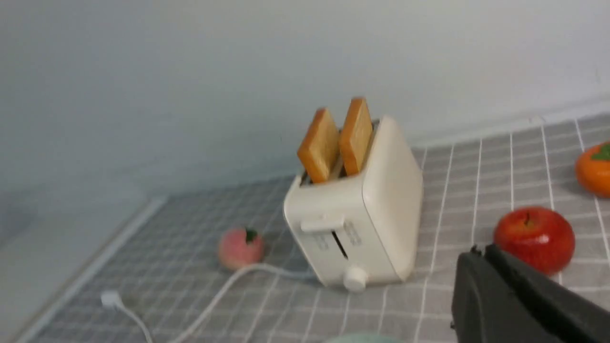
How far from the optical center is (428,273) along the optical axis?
47.0 centimetres

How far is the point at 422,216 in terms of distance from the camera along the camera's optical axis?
56.6 centimetres

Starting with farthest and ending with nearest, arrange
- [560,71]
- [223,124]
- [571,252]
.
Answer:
[223,124] > [560,71] > [571,252]

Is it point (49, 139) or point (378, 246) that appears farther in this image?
point (49, 139)

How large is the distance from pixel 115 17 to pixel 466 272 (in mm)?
773

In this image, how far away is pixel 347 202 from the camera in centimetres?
43.6

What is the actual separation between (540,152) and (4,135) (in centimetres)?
110.1

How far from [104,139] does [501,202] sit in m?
0.78

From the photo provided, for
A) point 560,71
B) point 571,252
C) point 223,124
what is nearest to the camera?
point 571,252

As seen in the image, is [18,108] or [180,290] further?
[18,108]

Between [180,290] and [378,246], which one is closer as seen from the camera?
[378,246]

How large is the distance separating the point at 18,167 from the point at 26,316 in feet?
1.44

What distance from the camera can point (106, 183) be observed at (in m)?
1.00

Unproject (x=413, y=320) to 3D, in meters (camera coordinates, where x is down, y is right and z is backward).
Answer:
(0.141, 0.104, -0.422)

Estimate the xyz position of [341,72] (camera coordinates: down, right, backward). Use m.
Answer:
(-0.159, 0.053, -0.659)

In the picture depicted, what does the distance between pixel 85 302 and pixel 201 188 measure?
0.31 metres

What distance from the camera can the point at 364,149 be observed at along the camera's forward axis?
491mm

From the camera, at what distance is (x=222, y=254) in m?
0.62

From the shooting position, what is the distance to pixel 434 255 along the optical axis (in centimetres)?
49.0

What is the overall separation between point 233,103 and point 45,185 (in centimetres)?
62.5

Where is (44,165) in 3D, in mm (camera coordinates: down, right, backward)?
(-26, -620, -1025)

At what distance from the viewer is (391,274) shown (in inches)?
18.47

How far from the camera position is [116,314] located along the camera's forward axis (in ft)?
2.26
